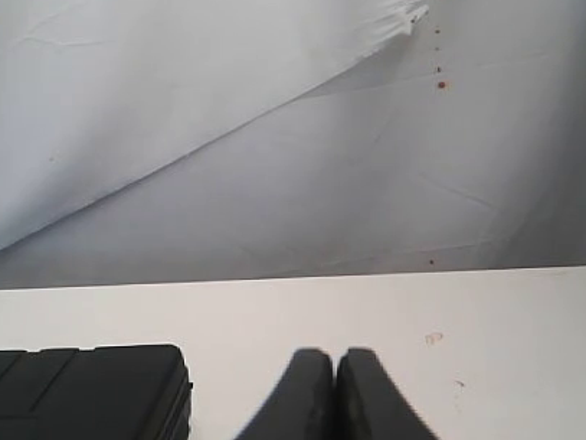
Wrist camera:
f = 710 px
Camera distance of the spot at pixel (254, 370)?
Roughly 22.6 in
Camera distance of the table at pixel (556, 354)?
Roughly 21.6 in
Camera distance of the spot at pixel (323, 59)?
Roughly 34.5 in
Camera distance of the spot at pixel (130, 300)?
Roughly 28.3 in
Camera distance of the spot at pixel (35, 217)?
Roughly 38.7 in
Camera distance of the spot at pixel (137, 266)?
Roughly 39.6 in
